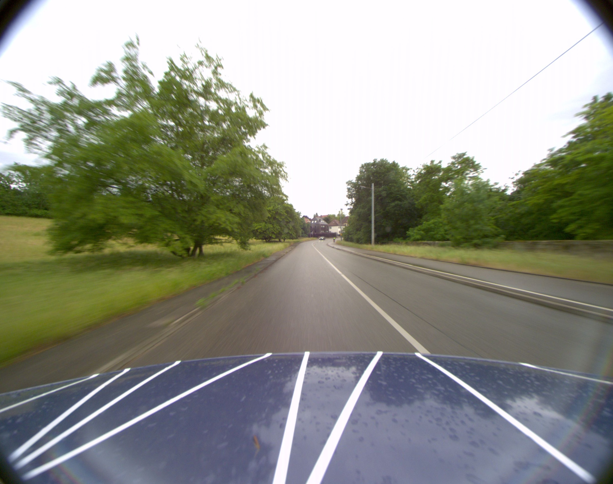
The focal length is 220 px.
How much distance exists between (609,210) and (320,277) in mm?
21202

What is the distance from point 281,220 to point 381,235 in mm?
20650

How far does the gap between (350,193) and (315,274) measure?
29.4 m

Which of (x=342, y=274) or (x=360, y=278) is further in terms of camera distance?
(x=342, y=274)

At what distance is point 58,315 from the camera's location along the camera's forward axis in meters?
3.34

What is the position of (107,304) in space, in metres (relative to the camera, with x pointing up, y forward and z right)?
(-1.17, 4.24, -3.95)

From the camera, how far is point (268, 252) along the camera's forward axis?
21239 mm

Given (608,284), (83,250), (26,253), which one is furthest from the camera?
(26,253)

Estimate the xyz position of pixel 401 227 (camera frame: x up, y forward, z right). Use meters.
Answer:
(2.85, 36.32, 15.78)

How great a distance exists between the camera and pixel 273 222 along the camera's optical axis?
4483 centimetres

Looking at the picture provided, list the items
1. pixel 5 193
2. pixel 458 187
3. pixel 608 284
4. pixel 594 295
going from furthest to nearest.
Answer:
pixel 5 193 > pixel 458 187 > pixel 608 284 > pixel 594 295

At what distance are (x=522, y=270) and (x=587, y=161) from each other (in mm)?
13706

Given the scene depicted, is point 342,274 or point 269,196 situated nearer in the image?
point 342,274

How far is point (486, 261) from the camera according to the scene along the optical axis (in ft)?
34.9

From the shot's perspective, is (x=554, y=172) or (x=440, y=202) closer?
(x=554, y=172)

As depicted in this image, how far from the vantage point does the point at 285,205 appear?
46.2 meters

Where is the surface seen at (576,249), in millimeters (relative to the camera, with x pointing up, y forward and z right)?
(-231, 10559, 13166)

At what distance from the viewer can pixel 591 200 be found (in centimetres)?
1484

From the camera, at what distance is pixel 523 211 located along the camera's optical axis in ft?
73.2

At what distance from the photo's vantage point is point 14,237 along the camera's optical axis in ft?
100

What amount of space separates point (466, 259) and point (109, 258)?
2337 cm

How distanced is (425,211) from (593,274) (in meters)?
34.0

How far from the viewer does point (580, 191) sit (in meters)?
15.2
